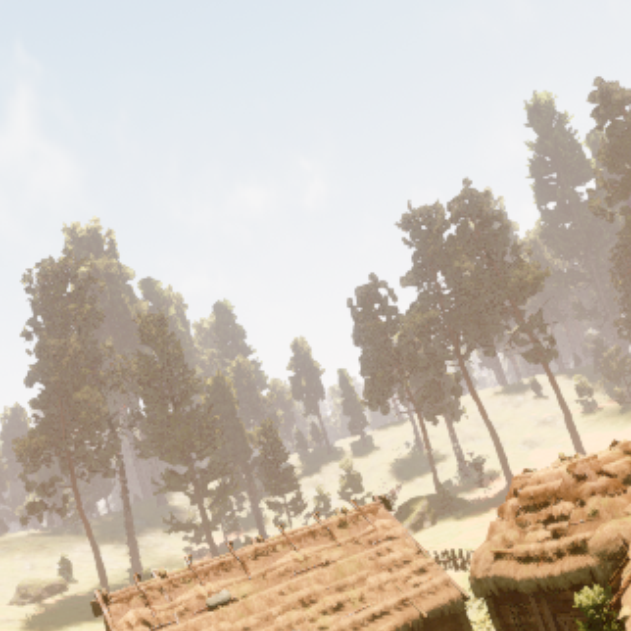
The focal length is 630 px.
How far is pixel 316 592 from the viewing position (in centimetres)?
2322

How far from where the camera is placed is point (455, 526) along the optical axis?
57.8 m

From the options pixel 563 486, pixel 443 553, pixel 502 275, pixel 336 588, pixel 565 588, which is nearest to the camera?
pixel 565 588

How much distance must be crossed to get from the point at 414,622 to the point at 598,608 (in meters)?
9.53

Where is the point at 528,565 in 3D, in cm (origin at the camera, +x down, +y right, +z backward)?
(794, 677, -1849)

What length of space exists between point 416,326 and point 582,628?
5992cm

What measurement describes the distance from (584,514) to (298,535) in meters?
12.5

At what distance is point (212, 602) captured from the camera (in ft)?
74.1

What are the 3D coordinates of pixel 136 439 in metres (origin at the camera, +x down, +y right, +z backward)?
(15.97, -21.92, -79.73)

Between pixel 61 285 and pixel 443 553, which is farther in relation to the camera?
pixel 61 285

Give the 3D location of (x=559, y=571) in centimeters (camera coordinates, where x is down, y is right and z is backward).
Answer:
(766, 732, -1731)

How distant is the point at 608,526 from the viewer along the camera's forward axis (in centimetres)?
1668

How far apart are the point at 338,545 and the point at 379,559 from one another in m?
1.84

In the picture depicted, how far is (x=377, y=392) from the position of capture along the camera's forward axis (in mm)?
77757

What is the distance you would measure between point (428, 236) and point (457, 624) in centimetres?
5854

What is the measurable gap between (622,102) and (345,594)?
2858 inches

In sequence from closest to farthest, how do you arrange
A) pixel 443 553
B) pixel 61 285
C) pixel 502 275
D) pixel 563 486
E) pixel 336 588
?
pixel 563 486 < pixel 336 588 < pixel 443 553 < pixel 502 275 < pixel 61 285

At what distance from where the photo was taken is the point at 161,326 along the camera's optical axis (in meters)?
80.0

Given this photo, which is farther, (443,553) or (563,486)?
(443,553)

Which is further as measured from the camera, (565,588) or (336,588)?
(336,588)

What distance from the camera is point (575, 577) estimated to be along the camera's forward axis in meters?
16.8

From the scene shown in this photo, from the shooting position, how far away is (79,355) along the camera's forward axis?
2953 inches

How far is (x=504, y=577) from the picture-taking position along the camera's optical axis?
18915 millimetres
